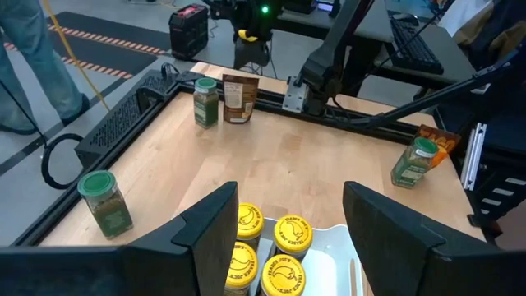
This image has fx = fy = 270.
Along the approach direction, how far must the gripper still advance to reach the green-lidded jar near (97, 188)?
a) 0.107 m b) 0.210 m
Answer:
b
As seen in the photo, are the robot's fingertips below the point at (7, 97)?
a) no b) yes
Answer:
b
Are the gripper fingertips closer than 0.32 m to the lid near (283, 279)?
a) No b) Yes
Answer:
b
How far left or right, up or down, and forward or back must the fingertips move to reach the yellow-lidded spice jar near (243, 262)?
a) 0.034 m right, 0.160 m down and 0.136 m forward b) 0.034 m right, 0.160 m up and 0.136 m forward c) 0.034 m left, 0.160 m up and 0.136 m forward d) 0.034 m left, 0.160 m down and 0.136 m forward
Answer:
d
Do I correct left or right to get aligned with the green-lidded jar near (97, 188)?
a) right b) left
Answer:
b
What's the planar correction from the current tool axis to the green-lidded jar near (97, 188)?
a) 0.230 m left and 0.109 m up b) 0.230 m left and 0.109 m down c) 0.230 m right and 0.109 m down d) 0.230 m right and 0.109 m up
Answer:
b
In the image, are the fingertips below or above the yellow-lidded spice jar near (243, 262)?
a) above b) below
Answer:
a
